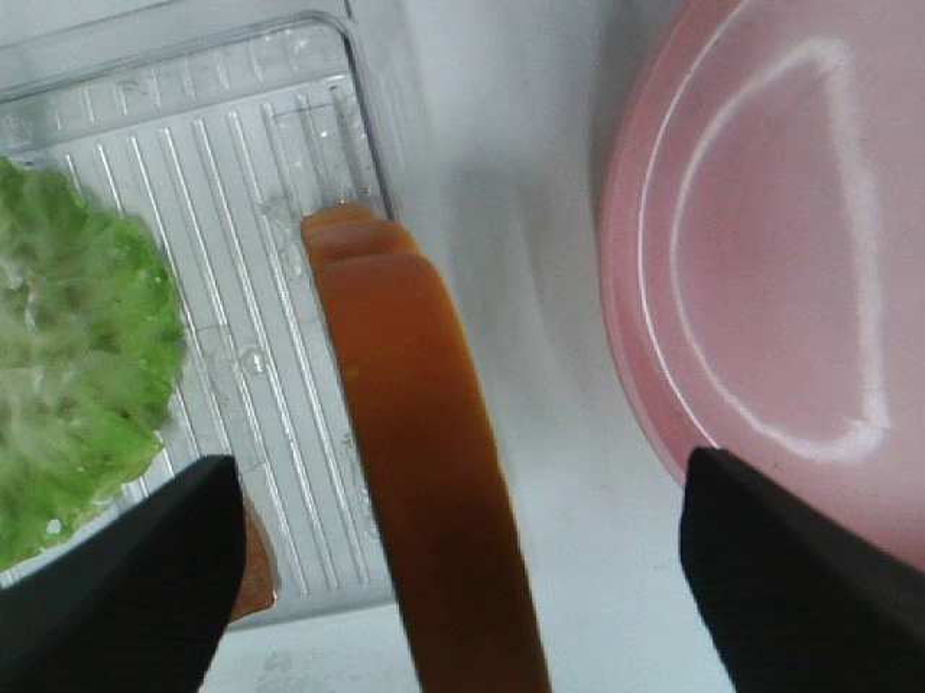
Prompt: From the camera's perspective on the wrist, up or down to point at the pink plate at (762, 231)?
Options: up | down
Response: up

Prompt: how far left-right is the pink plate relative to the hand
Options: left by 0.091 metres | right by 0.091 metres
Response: right by 0.091 metres

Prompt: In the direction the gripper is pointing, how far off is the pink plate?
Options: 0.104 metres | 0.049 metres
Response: 0.104 metres

